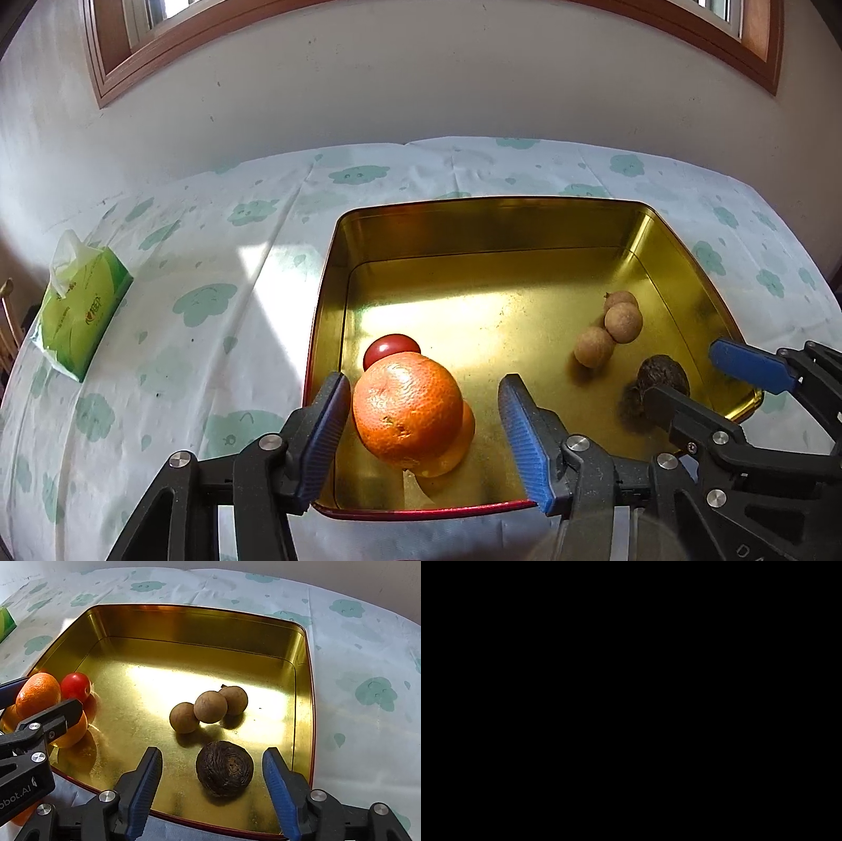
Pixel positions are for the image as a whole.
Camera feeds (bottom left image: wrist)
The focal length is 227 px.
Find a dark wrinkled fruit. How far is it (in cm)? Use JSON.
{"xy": [224, 768], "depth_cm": 13.4}
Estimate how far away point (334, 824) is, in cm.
5.8
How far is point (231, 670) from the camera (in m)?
0.22
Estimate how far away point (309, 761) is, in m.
0.12
